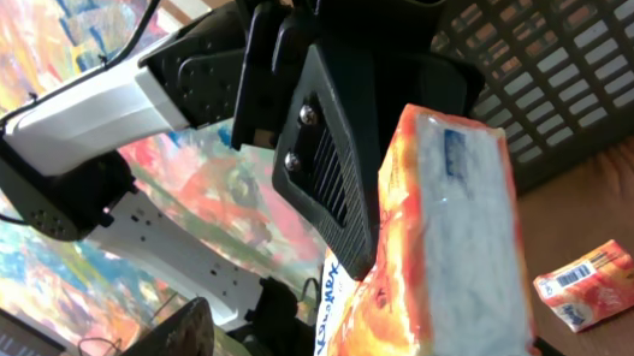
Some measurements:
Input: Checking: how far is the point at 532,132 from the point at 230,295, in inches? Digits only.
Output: 15.4
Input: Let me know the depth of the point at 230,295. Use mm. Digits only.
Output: 459
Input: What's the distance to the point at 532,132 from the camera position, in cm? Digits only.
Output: 42.5
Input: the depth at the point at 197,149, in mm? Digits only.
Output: 1083
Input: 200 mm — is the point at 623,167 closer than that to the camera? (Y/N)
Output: N
